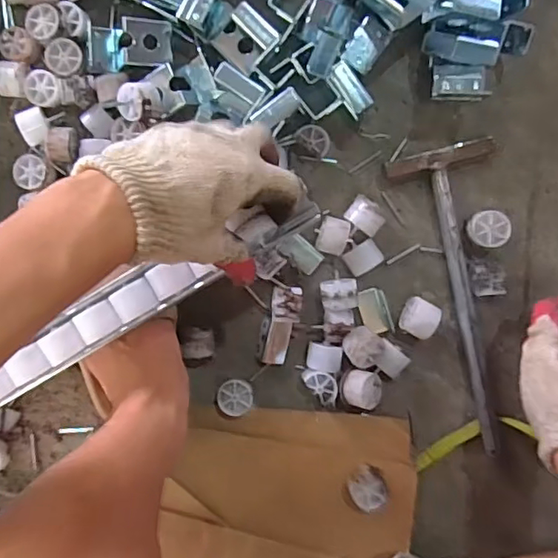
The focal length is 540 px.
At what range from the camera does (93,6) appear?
20.45 inches

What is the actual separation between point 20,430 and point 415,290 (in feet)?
1.437

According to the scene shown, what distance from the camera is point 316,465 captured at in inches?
22.22

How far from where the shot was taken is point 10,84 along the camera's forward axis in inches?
19.57

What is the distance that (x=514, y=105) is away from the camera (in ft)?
1.781

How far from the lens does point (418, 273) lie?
22.23 inches

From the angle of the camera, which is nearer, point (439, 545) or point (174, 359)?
point (174, 359)

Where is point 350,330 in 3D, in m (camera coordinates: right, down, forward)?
(0.066, 0.048, 0.535)

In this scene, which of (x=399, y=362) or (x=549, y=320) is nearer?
(x=549, y=320)

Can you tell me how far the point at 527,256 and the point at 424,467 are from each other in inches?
9.10

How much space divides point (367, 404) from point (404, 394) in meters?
0.047

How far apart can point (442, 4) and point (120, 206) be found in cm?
37.6

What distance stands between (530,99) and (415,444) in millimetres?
356

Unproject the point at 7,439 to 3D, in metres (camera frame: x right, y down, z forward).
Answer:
(-0.290, 0.171, 0.565)

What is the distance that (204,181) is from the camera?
317mm

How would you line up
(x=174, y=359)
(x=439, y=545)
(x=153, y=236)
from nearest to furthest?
(x=153, y=236) < (x=174, y=359) < (x=439, y=545)

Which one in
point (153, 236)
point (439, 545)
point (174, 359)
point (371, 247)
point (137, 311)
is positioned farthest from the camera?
point (439, 545)

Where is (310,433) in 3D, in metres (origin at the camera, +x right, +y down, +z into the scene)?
(0.029, 0.154, 0.567)

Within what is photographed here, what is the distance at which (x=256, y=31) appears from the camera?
494mm

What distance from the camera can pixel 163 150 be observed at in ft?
1.040

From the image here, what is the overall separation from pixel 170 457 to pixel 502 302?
34.7 centimetres

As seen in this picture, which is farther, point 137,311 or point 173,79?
point 173,79

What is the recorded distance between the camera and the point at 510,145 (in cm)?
54.1
